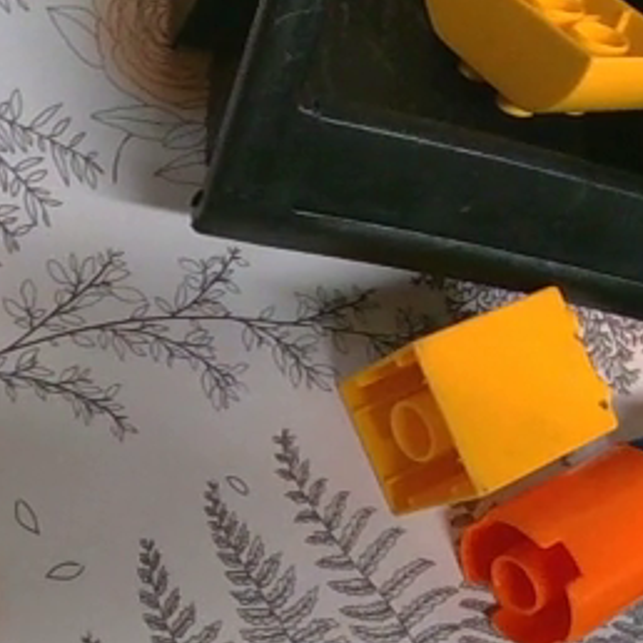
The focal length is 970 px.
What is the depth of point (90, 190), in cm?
19.8
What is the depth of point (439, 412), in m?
0.19
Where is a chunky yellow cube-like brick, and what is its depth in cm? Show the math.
Position in the image: (499, 395)
Endpoints: (366, 454), (586, 359)
Size in the image = sqrt((586 - 366)**2 + (454 - 359)**2) = 240 px
Physical size ~ 4.8 cm
Depth = focal length * physical size / size in the image = 970 * 4.8 / 240 = 19.4 cm
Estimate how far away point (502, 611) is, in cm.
20.8
